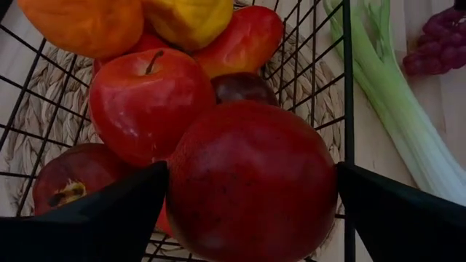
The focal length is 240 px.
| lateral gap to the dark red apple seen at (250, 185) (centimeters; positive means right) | -0.4 |
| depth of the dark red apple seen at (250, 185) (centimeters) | 8.6 |
